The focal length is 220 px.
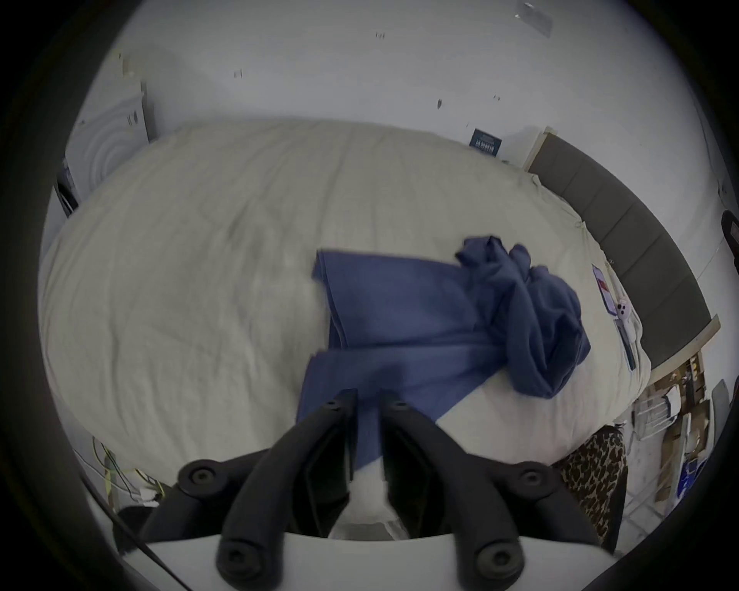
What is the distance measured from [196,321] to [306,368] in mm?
126

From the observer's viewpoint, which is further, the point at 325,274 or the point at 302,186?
the point at 302,186

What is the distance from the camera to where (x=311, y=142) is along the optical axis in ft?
1.545

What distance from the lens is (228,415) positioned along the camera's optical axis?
13.7cm

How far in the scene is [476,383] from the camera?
19.1 centimetres

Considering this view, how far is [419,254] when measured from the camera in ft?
0.934

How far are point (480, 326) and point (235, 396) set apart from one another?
25.8 centimetres

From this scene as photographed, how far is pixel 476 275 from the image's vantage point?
0.830ft

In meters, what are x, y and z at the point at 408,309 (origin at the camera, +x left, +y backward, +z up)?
(-0.040, -0.223, -0.013)

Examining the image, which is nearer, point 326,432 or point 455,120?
point 326,432

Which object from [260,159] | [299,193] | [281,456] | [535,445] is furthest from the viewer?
[260,159]

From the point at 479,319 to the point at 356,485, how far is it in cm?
21.1

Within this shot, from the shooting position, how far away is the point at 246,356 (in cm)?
16.9

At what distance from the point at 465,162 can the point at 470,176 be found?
151mm

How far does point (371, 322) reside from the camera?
0.204 m

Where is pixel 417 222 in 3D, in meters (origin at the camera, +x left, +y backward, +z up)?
(-0.074, -0.325, 0.116)

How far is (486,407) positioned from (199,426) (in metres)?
0.270

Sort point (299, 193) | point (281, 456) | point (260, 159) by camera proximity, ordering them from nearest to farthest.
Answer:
point (281, 456) < point (299, 193) < point (260, 159)

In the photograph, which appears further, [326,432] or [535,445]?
[535,445]

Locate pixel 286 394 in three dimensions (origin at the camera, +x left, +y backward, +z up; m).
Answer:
(0.068, -0.160, -0.081)

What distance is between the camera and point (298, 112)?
750 mm

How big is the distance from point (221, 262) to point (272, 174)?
0.226 m

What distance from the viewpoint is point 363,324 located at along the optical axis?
0.202 meters
